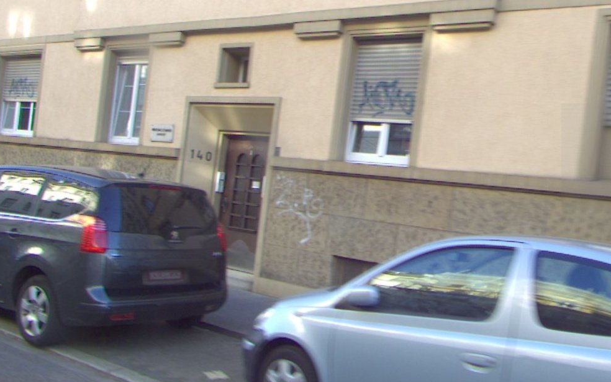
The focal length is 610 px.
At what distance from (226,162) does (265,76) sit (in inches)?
74.6

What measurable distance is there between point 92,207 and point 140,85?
689 cm

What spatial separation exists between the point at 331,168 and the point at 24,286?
13.2 ft

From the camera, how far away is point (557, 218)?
21.5 feet

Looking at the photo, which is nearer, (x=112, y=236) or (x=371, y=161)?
(x=112, y=236)

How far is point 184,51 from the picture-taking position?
11.2 metres

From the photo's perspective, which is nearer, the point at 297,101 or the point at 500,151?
the point at 500,151

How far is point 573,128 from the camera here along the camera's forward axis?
21.6 ft

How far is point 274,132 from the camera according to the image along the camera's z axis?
962 centimetres

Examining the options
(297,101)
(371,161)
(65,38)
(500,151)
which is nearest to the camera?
(500,151)

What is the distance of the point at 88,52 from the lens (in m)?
13.1

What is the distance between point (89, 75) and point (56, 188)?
7.23 metres

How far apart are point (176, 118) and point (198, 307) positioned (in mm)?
5438

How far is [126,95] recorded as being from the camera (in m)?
12.9

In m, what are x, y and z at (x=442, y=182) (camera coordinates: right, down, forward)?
(1.72, -0.10, 7.55)

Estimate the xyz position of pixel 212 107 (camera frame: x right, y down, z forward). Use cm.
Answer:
(-148, -132, 1067)

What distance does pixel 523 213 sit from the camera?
22.4ft

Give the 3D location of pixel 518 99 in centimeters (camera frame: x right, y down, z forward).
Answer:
(253, -106, 706)

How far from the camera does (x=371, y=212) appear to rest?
8.24 m

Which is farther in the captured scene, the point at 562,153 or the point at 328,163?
the point at 328,163

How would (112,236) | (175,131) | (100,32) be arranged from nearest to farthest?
(112,236), (175,131), (100,32)

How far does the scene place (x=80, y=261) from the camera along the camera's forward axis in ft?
18.7

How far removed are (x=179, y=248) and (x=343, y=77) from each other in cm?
382
